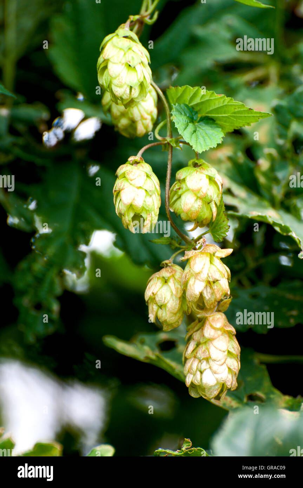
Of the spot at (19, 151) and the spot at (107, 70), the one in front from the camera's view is the spot at (107, 70).
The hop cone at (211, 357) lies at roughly 25.6 cm from the camera.
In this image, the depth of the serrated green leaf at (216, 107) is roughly 27.5 cm.
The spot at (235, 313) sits 39.0 cm from the camera.
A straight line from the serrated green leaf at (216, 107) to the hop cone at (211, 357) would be 11.6 cm long.
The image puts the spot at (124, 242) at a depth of 39.6 cm.
